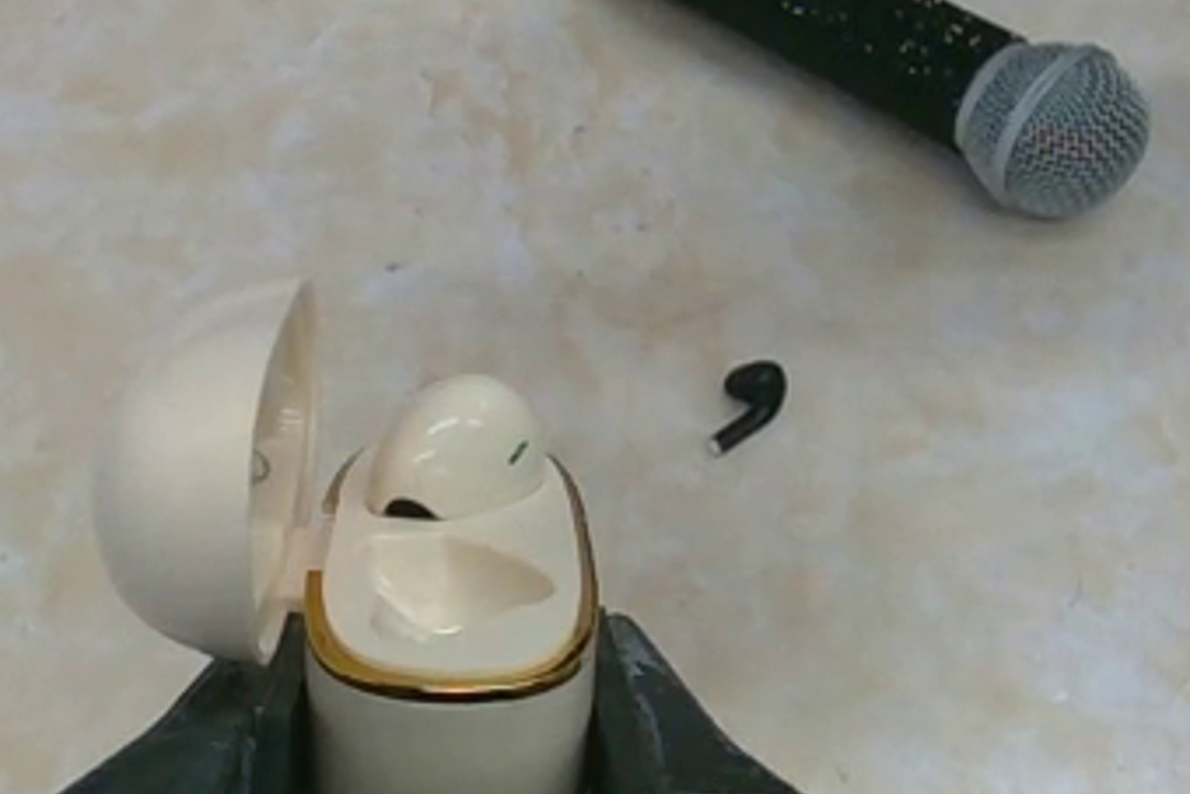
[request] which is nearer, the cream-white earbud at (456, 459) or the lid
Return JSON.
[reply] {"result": "lid"}
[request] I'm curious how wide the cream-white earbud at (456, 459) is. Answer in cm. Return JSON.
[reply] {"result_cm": 1.4}
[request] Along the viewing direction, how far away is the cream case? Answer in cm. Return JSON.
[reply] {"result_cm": 11.7}
